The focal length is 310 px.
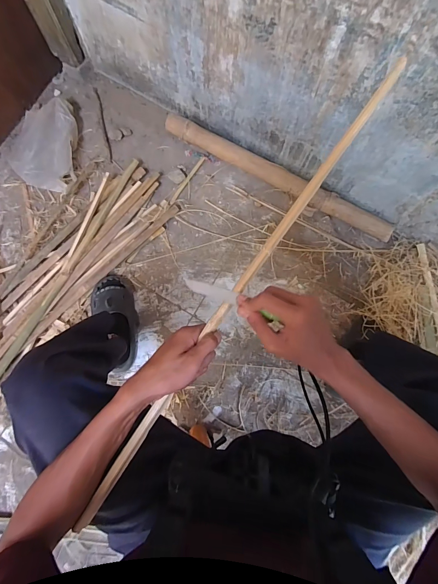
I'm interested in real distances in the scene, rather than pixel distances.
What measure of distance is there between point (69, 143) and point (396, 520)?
4.360 feet

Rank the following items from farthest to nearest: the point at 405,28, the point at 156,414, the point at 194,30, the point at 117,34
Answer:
the point at 117,34 → the point at 194,30 → the point at 405,28 → the point at 156,414

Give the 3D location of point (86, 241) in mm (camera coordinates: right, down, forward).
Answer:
(-430, -165, 995)

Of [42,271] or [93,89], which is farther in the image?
[93,89]

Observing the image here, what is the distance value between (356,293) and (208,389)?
0.569 m

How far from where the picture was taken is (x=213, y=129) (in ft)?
3.629

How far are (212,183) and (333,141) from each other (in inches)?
16.38

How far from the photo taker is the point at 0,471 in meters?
0.949

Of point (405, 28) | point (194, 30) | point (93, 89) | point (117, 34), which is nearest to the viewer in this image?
point (405, 28)

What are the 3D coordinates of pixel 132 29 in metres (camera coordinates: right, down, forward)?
(-0.260, -0.785, 0.916)

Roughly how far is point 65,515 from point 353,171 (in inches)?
41.72

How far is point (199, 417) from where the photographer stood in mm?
950

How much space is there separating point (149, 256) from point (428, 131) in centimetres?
83.0

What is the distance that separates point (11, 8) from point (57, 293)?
2.905 ft

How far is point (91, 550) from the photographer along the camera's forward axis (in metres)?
0.903

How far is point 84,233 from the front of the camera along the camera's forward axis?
3.301 ft

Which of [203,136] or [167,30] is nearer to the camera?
[167,30]

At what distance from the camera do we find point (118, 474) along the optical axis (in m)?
0.435

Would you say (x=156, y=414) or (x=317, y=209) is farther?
(x=317, y=209)

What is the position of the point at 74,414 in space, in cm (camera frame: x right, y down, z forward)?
(-20.5, 17.4, 43.5)

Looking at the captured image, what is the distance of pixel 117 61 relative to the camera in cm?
109.2

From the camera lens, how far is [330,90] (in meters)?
0.748

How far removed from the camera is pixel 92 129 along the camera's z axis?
1144 millimetres
